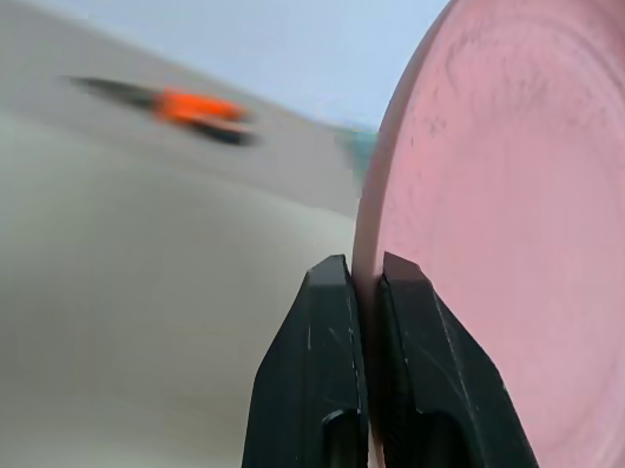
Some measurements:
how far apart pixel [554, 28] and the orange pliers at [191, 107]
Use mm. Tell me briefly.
Pixel [554, 28] and the orange pliers at [191, 107] sit about 402mm from each other.
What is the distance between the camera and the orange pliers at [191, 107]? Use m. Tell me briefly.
The depth of the orange pliers at [191, 107] is 0.489m.
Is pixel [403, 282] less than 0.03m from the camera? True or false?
false
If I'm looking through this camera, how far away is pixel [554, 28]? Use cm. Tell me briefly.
The camera sees pixel [554, 28] at a depth of 15.1cm.
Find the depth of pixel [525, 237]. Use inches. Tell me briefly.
Looking through the camera, pixel [525, 237] is about 5.8in away.
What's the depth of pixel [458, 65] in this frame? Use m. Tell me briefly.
In this image, the depth of pixel [458, 65] is roughly 0.125m.
